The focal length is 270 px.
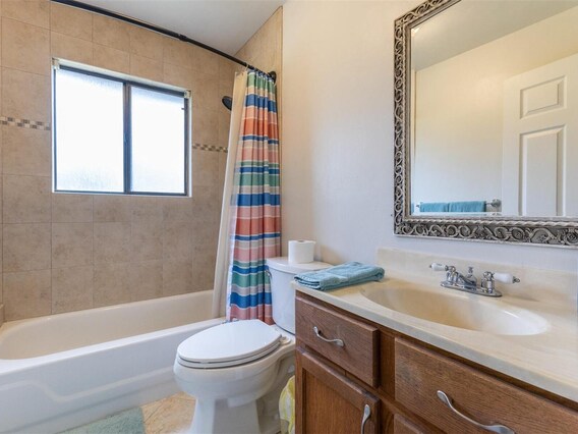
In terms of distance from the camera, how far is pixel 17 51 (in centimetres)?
169

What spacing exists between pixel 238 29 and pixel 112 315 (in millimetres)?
2359

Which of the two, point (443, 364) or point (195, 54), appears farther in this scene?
point (195, 54)

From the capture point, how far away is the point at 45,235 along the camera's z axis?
1780mm

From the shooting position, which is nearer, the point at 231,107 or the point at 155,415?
the point at 155,415

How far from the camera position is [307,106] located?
5.50ft

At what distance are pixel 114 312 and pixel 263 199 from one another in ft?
4.50

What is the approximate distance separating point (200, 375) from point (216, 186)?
1664mm

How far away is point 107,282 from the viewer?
1.99 m

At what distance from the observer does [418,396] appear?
0.60m

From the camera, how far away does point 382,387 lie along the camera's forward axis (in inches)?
27.2

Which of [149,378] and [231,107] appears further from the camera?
[231,107]

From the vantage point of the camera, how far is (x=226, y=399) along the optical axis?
126cm

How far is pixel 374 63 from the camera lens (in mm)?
1252

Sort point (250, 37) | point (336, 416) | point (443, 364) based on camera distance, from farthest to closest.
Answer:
point (250, 37), point (336, 416), point (443, 364)

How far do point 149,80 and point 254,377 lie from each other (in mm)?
2227

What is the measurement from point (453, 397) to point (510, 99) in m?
0.88

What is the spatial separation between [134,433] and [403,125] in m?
1.89

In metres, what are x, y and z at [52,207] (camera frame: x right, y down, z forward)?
(-1.58, -0.06, 1.80)

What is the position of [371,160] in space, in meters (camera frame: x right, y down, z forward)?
(0.38, -0.26, 1.27)

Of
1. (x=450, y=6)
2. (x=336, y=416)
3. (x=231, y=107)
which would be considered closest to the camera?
(x=336, y=416)

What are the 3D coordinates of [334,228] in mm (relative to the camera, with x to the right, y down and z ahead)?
(244, 64, 1489)

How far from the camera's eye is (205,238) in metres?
2.42
